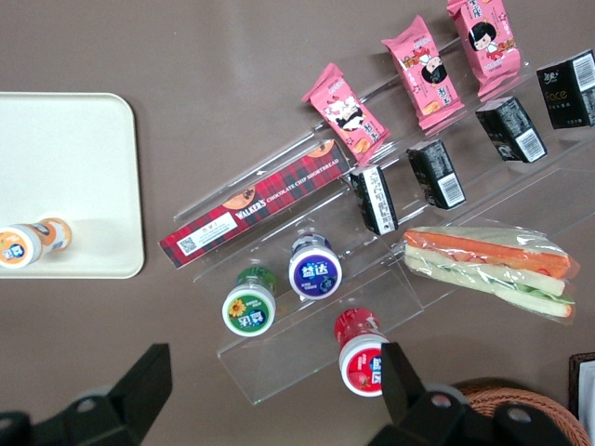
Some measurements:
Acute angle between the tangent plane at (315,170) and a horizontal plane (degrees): 3°
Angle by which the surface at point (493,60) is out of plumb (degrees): 87°
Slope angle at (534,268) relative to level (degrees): 41°
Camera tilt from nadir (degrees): 11°
